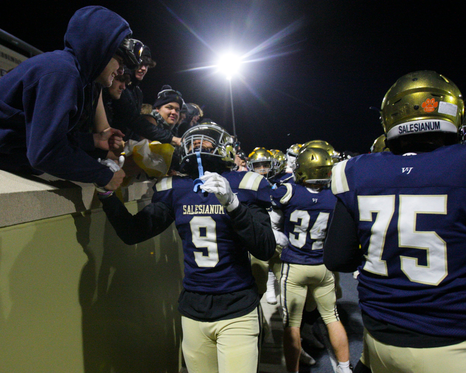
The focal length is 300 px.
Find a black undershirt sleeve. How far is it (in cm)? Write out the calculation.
Pixel: (342, 242)
Opposite edges: (337, 197), (342, 271)
Apparent span = √((342 − 337)² + (271 − 197)²) = 74 px
Real span ≈ 25.9 cm
Depth = focal length × real span ÷ apparent span = 300 × 25.9 ÷ 74 = 105.0 cm
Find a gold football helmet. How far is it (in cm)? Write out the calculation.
Pixel: (422, 105)
Opposite edges: (380, 113), (462, 98)
Apparent span = √((462 − 380)² + (113 − 98)²) = 83 px
Real span ≈ 27.4 cm
Depth = focal length × real span ÷ apparent span = 300 × 27.4 ÷ 83 = 99.0 cm
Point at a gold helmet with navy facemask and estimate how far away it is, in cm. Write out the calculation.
Pixel: (207, 137)
Opposite edges: (182, 137), (234, 148)
Apparent span = √((234 − 182)² + (148 − 137)²) = 53 px
Real span ≈ 22.8 cm
Depth = focal length × real span ÷ apparent span = 300 × 22.8 ÷ 53 = 129.1 cm
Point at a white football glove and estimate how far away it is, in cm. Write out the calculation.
Pixel: (220, 189)
Opposite edges: (204, 173), (236, 207)
Apparent span = √((236 − 204)² + (207 − 173)²) = 47 px
Real span ≈ 16.0 cm
Depth = focal length × real span ÷ apparent span = 300 × 16.0 ÷ 47 = 102.1 cm
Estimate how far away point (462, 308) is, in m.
0.829
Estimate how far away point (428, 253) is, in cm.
87.3
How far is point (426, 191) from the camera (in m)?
0.875
